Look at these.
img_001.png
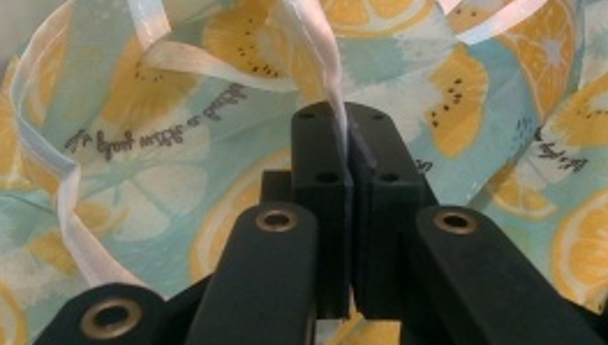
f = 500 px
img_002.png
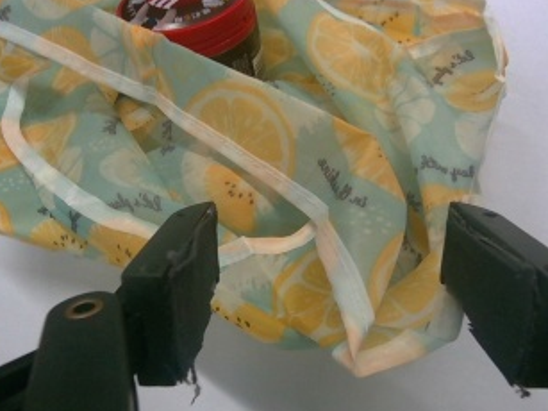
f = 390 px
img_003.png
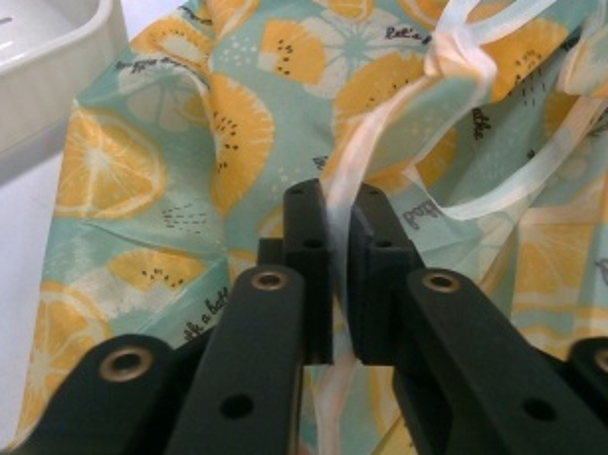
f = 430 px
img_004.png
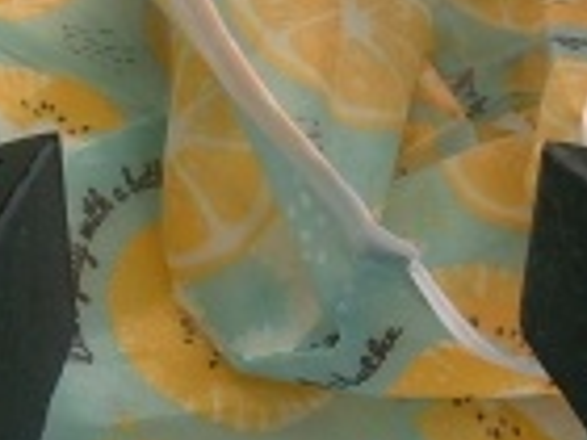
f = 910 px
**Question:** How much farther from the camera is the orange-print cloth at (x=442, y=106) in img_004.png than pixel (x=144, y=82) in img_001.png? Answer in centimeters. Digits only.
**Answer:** 5.6

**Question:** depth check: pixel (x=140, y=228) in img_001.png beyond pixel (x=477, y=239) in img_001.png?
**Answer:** yep

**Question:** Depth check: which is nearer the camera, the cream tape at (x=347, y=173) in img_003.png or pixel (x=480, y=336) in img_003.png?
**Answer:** pixel (x=480, y=336) in img_003.png

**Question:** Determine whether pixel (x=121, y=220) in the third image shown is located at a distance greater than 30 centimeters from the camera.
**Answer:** nope

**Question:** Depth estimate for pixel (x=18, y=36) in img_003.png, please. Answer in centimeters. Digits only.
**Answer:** 20.5

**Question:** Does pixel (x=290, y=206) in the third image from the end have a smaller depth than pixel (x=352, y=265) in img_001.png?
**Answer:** nope

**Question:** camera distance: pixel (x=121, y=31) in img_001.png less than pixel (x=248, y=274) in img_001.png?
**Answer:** nope

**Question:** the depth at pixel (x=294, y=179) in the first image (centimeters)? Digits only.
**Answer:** 8.5

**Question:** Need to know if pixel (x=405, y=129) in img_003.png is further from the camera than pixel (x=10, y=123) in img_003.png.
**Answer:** nope

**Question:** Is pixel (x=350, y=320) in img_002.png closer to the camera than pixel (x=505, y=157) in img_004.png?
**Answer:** yep

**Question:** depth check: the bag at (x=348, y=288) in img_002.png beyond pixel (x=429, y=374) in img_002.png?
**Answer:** nope

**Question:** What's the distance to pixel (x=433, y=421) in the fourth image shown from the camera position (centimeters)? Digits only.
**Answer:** 16.7

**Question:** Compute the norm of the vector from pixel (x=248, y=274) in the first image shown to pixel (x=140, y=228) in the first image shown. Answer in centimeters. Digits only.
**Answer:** 7.4

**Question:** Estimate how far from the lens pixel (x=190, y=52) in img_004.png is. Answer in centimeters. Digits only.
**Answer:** 15.8

